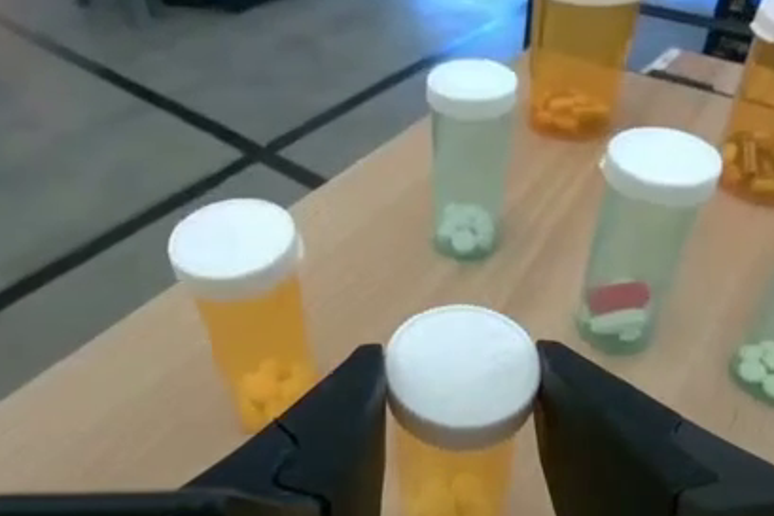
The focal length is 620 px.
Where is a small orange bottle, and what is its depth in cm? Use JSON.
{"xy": [235, 240], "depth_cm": 12.5}
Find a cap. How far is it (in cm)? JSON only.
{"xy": [462, 361], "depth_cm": 8.9}
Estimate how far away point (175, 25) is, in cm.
280.5
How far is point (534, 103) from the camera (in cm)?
27.1
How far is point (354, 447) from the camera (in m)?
0.074
